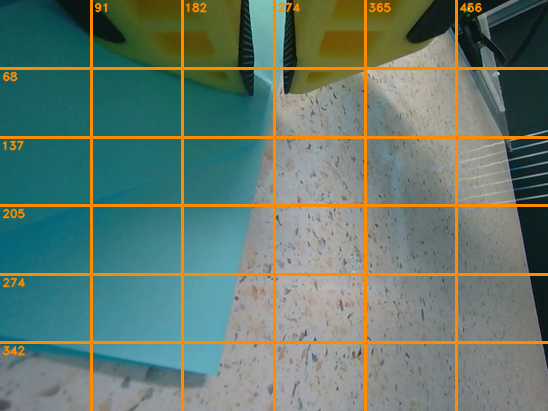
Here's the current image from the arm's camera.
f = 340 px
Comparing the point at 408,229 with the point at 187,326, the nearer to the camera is the point at 187,326.
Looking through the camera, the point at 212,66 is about 7.2 cm away.
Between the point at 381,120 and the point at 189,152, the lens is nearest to the point at 189,152.
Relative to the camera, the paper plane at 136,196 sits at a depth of 6.5 cm.
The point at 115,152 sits 6.4 cm from the camera.
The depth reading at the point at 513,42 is 60.9 cm.
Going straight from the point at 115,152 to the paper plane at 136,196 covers 0.9 cm.
